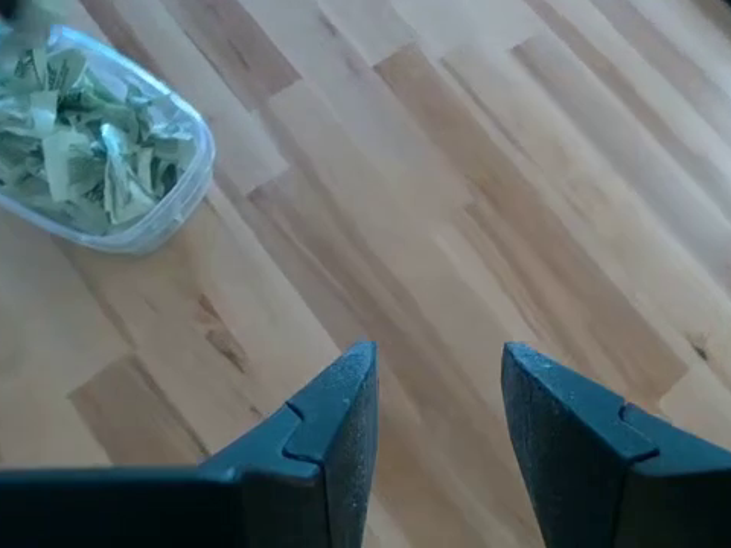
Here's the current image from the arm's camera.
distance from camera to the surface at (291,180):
31.8 centimeters
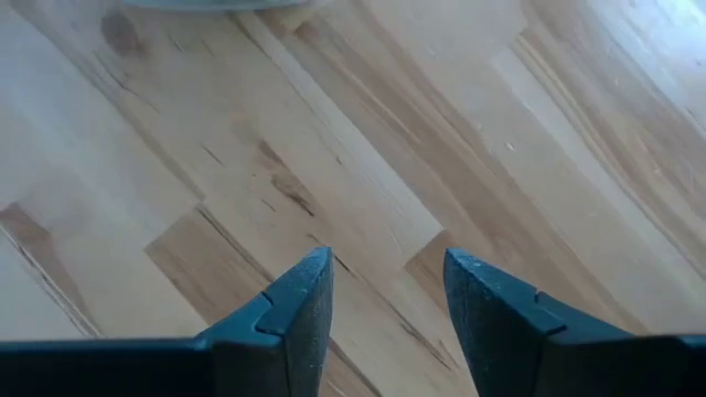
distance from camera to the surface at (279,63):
20.6 centimeters
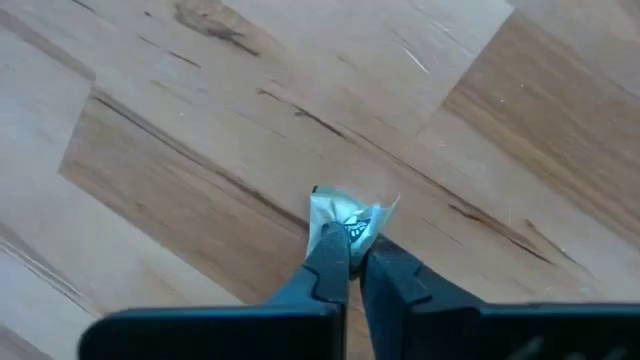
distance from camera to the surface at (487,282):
10.9 centimeters
